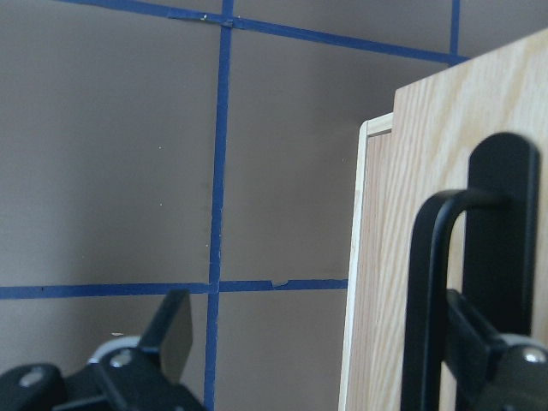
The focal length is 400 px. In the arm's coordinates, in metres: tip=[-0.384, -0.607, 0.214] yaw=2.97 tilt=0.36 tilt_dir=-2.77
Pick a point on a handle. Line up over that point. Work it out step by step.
Handle: at (428, 283)
Going straight down, the gripper lands at: (227, 242)
Gap right in the picture ≈ 0.029 m
Gap up in the picture ≈ 0.012 m (as if seen from straight overhead; perspective puts the point's pixel below the landing spot)
Picture right, in the arm's axes = (cos(yaw), sin(yaw)) = (cos(2.97), sin(2.97)) = (-0.985, 0.171)
Picture up, in the arm's axes = (-sin(yaw), cos(yaw)) = (-0.171, -0.985)
Move = gap right × picture right + gap up × picture up = 0.029 × (-0.985, 0.171) + 0.012 × (-0.171, -0.985) = (-0.031, -0.007) m
New position = tip + move = (-0.384, -0.607) + (-0.031, -0.007) = (-0.415, -0.614) m
Length of the move = √((-0.031)² + (-0.007)²) = 0.032 m
Lined up already (within 0.02 m)? 0.032 ≥ 0.02, so no
